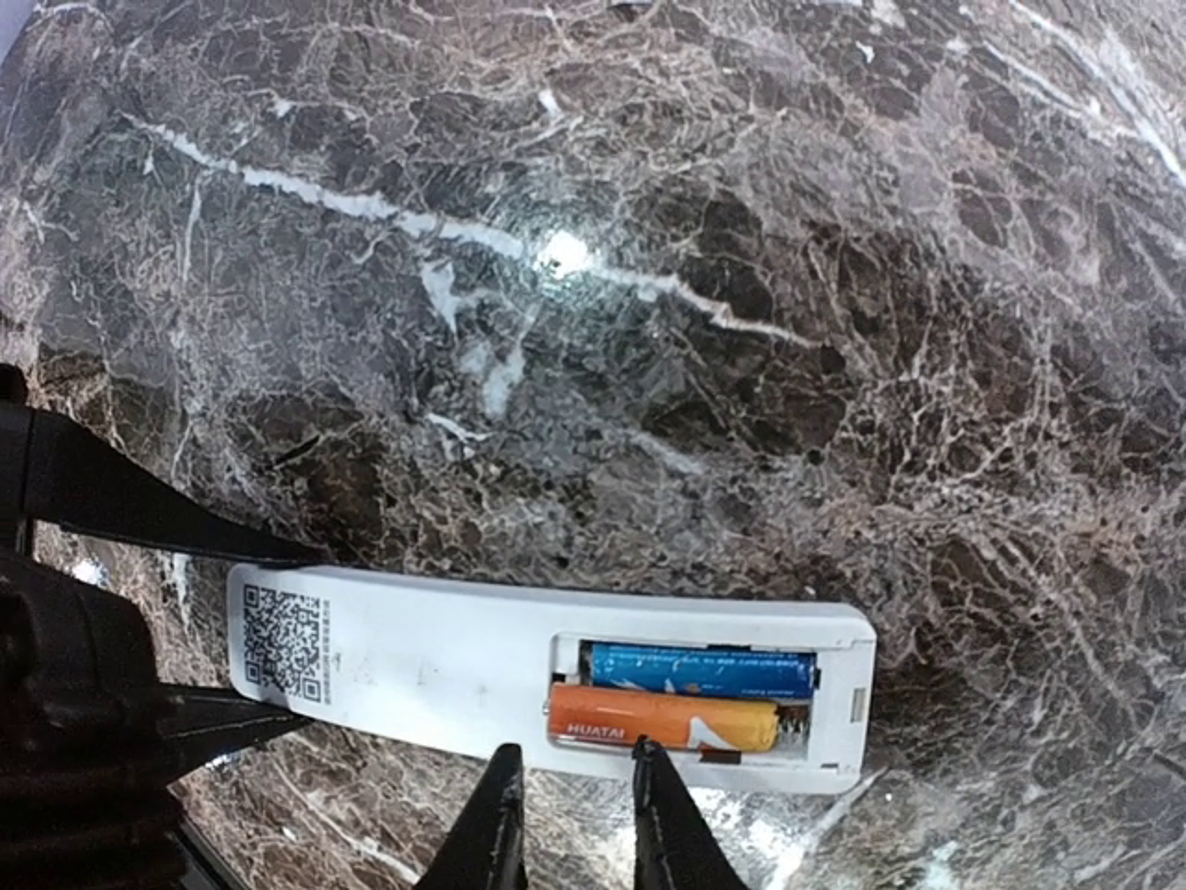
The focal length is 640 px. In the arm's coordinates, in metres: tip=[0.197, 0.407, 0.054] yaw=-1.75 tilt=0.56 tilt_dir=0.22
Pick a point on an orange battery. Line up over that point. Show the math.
Orange battery: at (586, 712)
Where the gripper would land: (601, 729)
Offset right in the image ≈ -0.003 m
Offset up in the image ≈ 0.002 m
Image right, in the arm's axes = (cos(yaw), sin(yaw)) = (cos(-1.75), sin(-1.75)) = (-0.178, -0.984)
Image up, in the arm's axes = (-sin(yaw), cos(yaw)) = (0.984, -0.178)
Move = offset right · image right + offset up · image up = -0.003 · (-0.178, -0.984) + 0.002 · (0.984, -0.178) = (0.003, 0.003) m
Target = tip + move = (0.197, 0.407) + (0.003, 0.003) = (0.200, 0.410) m
Distance to move = √(0.003² + 0.003²) = 0.004 m
Already lined up (within 0.02 m)? 0.004 < 0.02, so yes
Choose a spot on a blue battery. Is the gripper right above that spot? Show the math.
Blue battery: at (653, 668)
Where the gripper would land: (601, 729)
Offset right in the image ≈ 0.009 m
Offset up in the image ≈ 0.012 m
Image right, in the arm's axes = (cos(yaw), sin(yaw)) = (cos(-1.75), sin(-1.75)) = (-0.178, -0.984)
Image up, in the arm's axes = (-sin(yaw), cos(yaw)) = (0.984, -0.178)
Move = offset right · image right + offset up · image up = 0.009 · (-0.178, -0.984) + 0.012 · (0.984, -0.178) = (0.010, -0.011) m
Target = tip + move = (0.197, 0.407) + (0.010, -0.011) = (0.207, 0.396) m
Distance to move = √(0.010² + (-0.011)²) = 0.015 m
Lined up (within 0.02 m)? 0.015 < 0.02, so yes
